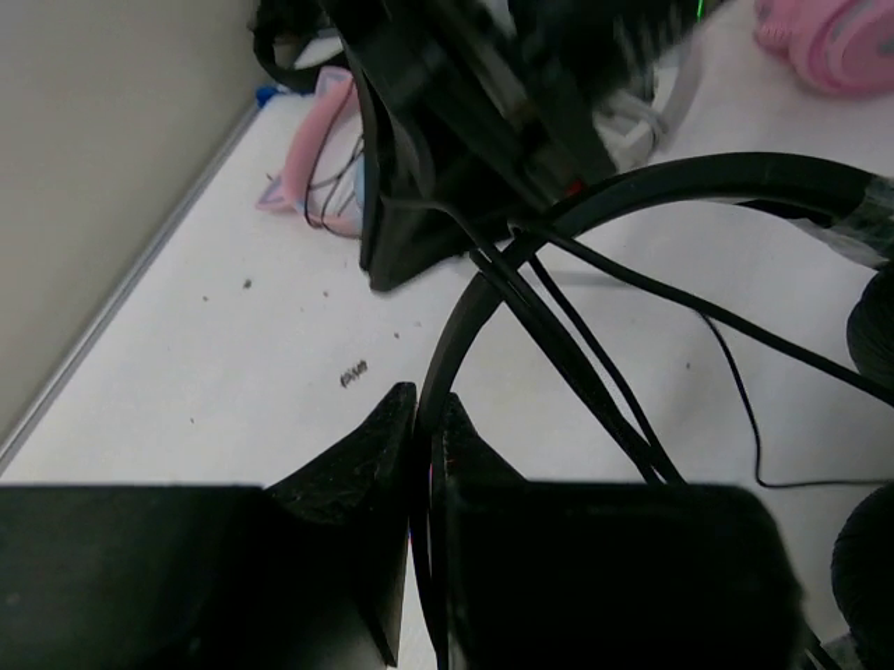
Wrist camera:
Operator: Please find the distance between the headphones at (836,42) and the gripper's fingertips. Report lengths in inches. Number only.
Robot: 16
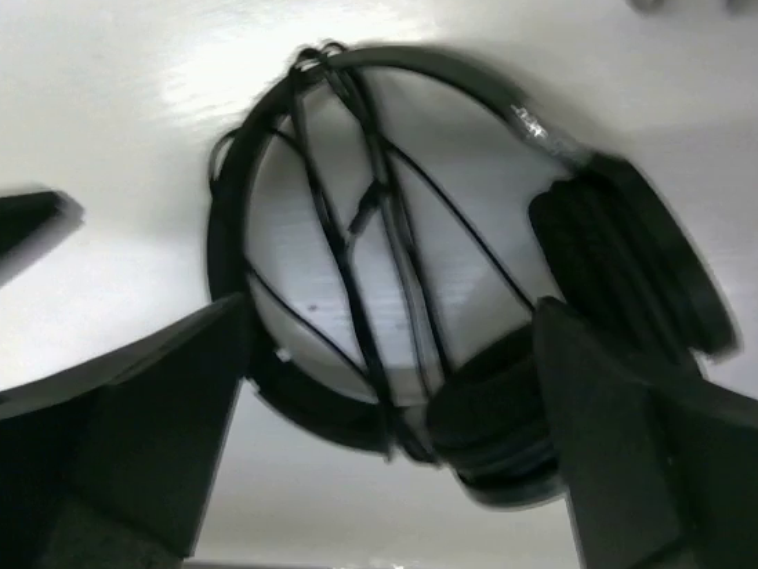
Operator: Please find the distance between the round earcup at (486,417) and the gripper's fingertips. Report lengths in inches. Number only.
Robot: 2
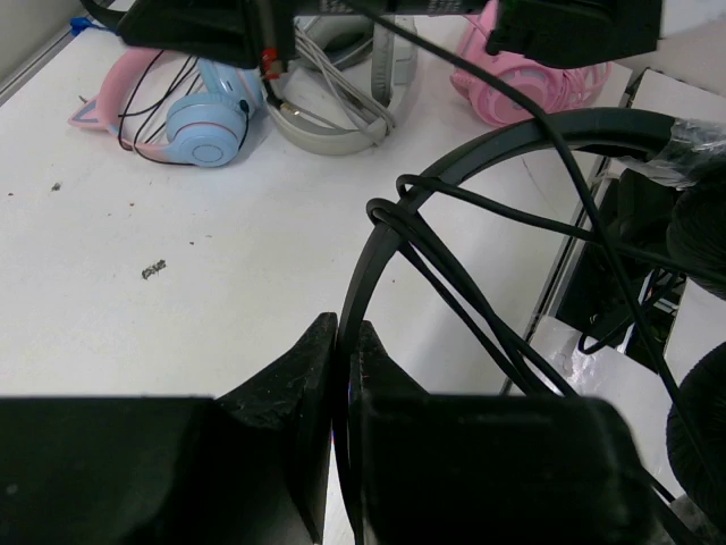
Operator: Please find the distance between the round earcup at (205,124) and the gripper's fingertips. Report lengths in inches. Number only.
Robot: 16
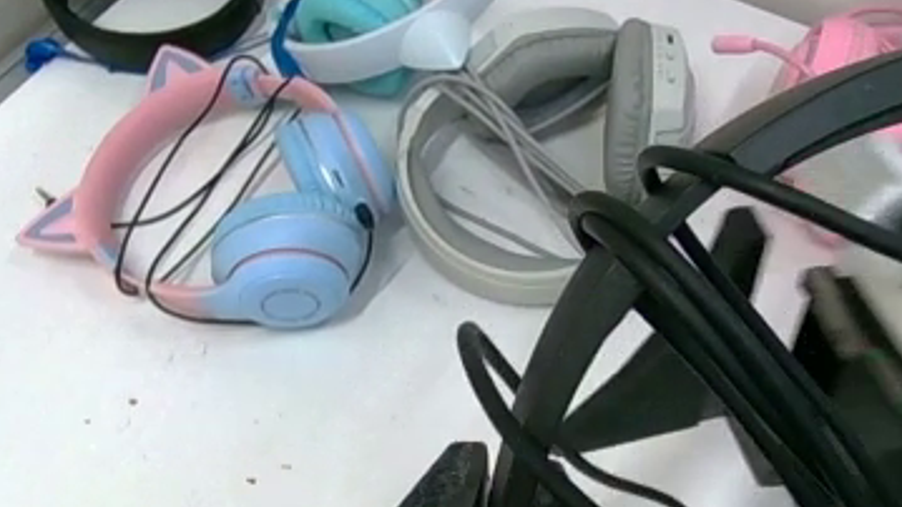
Operator: Please find the distance between the round earcup at (287,254) and the gripper's fingertips. Report lengths in inches. Number only.
Robot: 17
